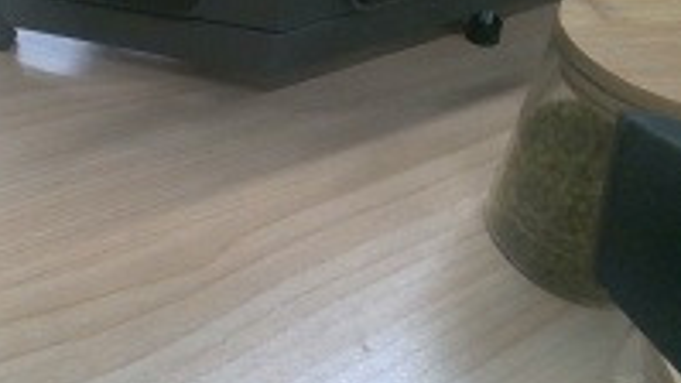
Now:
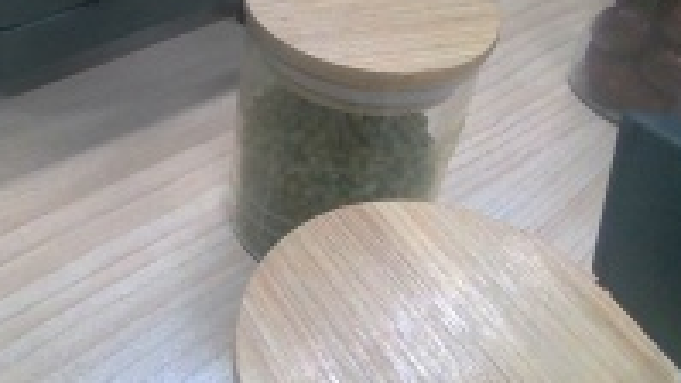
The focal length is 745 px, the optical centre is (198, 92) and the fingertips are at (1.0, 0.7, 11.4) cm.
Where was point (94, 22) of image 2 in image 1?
[353, 30]
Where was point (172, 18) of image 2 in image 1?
[414, 31]
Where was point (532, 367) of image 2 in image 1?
out of view
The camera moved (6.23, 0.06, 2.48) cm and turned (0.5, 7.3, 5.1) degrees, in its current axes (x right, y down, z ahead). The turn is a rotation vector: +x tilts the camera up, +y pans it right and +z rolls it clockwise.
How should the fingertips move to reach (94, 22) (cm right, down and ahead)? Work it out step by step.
Match in image 1: (353, 30)
Lens distortion: small
Without the rotation = (353, 30) rotated by (-0.5, -7.3, -5.1) degrees = (250, 28)
Parallax in x = 250 − 94 = 156 px
Pixels from centre = 250 − 198 = 52 px
Depth = (focal length × move right − pixels from centre × move ahead) ÷ parallax = (745 × 6.23 − 52 × 2.48) ÷ 156 = (4641.35 − 128.96) ÷ 156 = 4512.39 ÷ 156 = 28.9 cm
Right of the camera = (x − centre x) × depth ÷ focal length = (94 − 198) × 28.9 ÷ 745 = -4.0 cm
Down from the camera = (y − centre y) × depth ÷ focal length = (22 − 92) × 28.9 ÷ 745 = -2.7 cm
Offset = (right, down, depth) − fingertips = (-4.0, -2.7, 28.9) − (1.0, 0.7, 11.4) = (-5.0, -3.4, 17.5) cm
Between the fingers? no
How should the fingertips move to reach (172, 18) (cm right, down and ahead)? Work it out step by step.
Match in image 1: (414, 31)
Lens distortion: small
Without the rotation = (414, 31) rotated by (-0.5, -7.3, -5.1) degrees = (309, 25)
Parallax in x = 309 − 172 = 137 px
Pixels from centre = 309 − 198 = 111 px
Depth = (focal length × move right − pixels from centre × move ahead) ÷ parallax = (745 × 6.23 − 111 × 2.48) ÷ 137 = (4641.35 − 275.28) ÷ 137 = 4366.07 ÷ 137 = 31.9 cm
Right of the camera = (x − centre x) × depth ÷ focal length = (172 − 198) × 31.9 ÷ 745 = -1.1 cm
Down from the camera = (y − centre y) × depth ÷ focal length = (18 − 92) × 31.9 ÷ 745 = -3.2 cm
Offset = (right, down, depth) − fingertips = (-1.1, -3.2, 31.9) − (1.0, 0.7, 11.4) = (-2.1, -3.9, 20.5) cm
Between the fingers? no
